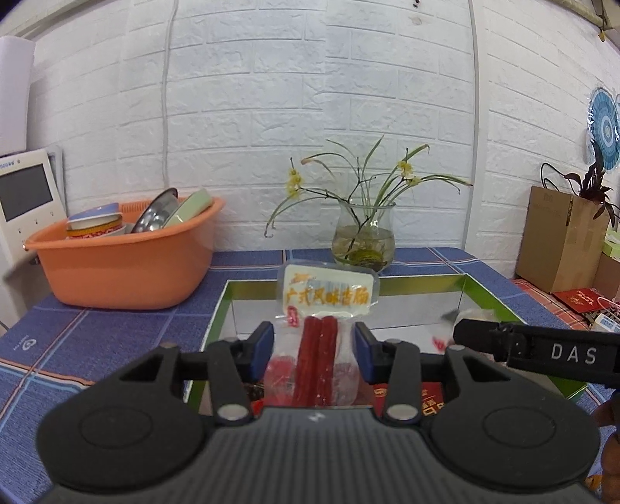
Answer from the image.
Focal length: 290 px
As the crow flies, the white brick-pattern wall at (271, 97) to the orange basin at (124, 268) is 38.8 centimeters.
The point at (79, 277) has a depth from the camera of 28.9 centimeters.
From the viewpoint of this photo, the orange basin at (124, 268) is 29.2 centimeters away.
